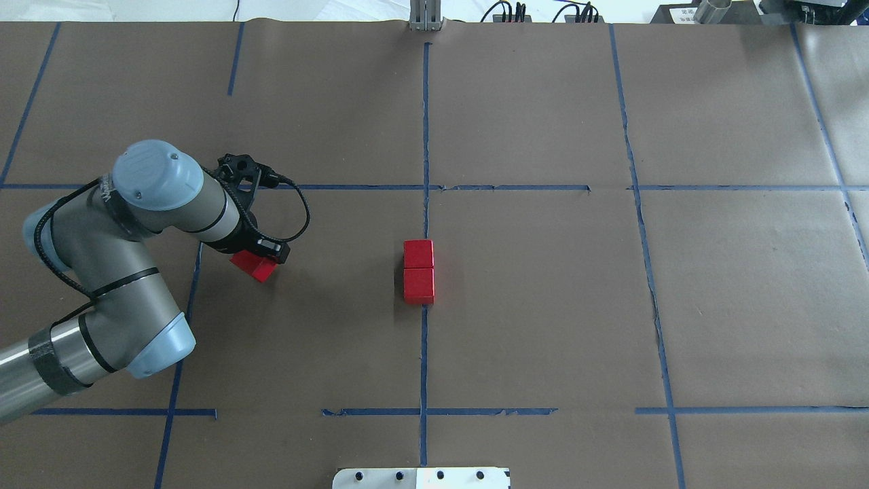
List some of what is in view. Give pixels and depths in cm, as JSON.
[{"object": "aluminium frame post", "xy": [423, 15], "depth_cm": 99.2}]
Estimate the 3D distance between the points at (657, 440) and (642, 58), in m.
0.76
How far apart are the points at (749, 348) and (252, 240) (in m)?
0.82
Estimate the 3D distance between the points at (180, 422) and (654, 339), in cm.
77.9
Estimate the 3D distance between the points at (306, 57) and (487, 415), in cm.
79.7
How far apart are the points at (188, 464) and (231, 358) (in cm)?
16.4
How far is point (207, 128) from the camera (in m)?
0.94
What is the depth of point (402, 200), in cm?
89.0
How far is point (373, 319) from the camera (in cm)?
81.0
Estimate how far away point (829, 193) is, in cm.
89.9
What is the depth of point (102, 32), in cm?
102.4
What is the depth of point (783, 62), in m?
1.01
